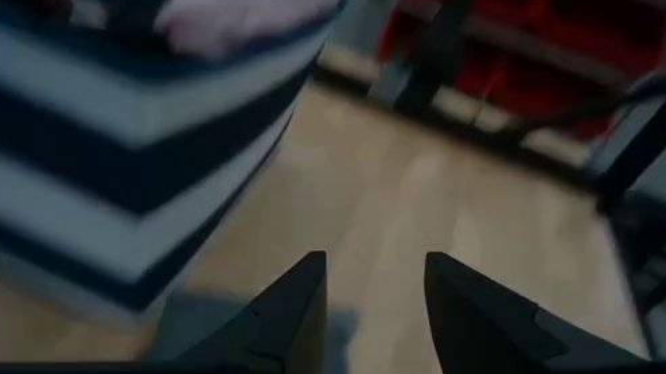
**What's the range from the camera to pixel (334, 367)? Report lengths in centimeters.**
Around 37.0 centimeters

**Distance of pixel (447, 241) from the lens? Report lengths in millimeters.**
Around 558 millimeters

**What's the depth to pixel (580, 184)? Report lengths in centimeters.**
Around 74.7 centimeters

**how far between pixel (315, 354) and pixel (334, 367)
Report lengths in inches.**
Around 12.2 inches

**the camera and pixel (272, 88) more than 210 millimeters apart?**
Yep

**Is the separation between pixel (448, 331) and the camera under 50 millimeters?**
Nope

